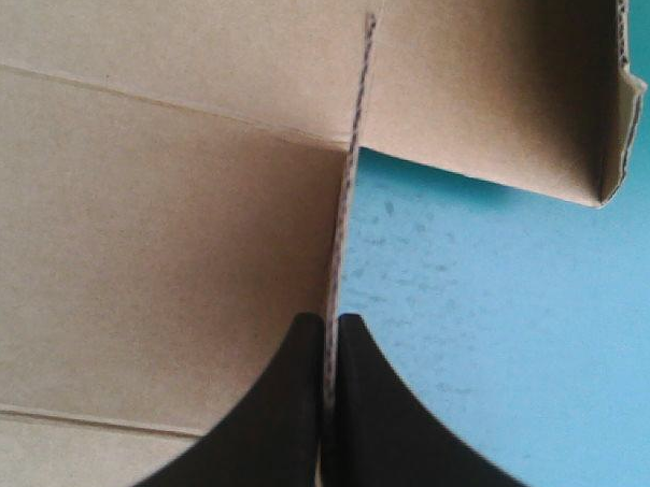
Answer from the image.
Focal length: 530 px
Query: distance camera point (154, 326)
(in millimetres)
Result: approximately 186 millimetres
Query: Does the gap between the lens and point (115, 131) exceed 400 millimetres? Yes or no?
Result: no
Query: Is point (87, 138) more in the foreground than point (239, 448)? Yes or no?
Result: no
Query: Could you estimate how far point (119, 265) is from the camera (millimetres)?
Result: approximately 183 millimetres
